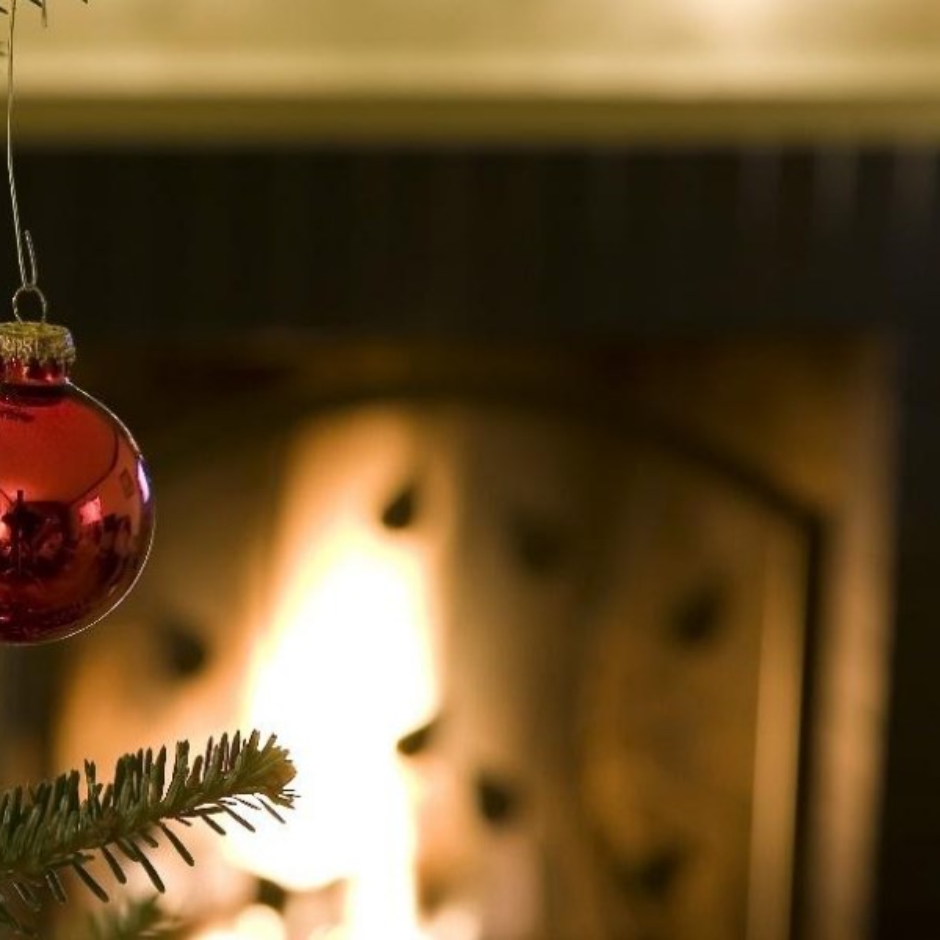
> Please report the distance between the lens and the red ornament ball at <19, 498>. Report lengths in inches.
Depth: 24.1 in.
